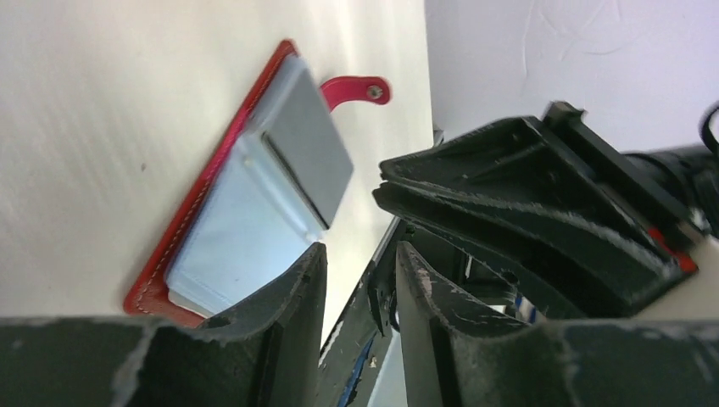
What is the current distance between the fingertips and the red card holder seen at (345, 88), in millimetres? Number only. 138
